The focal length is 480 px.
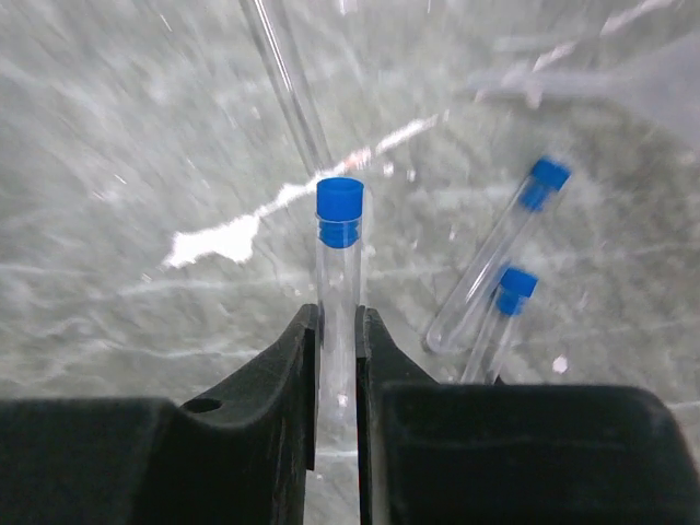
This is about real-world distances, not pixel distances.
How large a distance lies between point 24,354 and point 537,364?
0.21m

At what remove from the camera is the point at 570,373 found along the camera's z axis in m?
0.20

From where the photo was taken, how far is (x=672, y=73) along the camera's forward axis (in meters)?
0.17

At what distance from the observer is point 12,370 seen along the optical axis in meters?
0.19

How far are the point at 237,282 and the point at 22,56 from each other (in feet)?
0.35

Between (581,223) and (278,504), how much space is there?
0.17 metres

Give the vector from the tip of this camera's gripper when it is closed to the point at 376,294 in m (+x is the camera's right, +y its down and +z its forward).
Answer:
(0.013, -0.005, 0.040)

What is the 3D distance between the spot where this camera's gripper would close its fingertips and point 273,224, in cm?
5.2

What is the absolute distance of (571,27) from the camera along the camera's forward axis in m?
0.17

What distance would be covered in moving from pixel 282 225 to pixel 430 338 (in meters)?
0.07

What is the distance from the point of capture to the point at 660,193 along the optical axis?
7.33 inches

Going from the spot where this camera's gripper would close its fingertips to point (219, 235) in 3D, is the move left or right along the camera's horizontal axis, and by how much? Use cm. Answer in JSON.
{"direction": "left", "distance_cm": 4.7}

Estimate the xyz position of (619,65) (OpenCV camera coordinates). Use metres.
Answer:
(0.101, -0.074, 0.174)

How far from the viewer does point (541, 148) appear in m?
0.18

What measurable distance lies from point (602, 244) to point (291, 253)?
0.411ft

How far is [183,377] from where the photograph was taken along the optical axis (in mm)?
193

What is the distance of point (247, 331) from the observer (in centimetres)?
19.0

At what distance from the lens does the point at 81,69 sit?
164mm

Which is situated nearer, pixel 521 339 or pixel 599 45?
pixel 599 45

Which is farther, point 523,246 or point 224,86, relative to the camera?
point 523,246

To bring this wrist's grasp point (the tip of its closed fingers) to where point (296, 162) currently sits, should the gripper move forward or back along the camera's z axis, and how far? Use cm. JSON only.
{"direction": "forward", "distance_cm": 2.6}

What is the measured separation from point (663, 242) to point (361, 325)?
0.474 ft

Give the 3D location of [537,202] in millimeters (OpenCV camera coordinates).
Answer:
(71, -23, 177)

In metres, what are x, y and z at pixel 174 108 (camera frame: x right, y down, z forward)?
(-0.062, -0.054, 0.169)
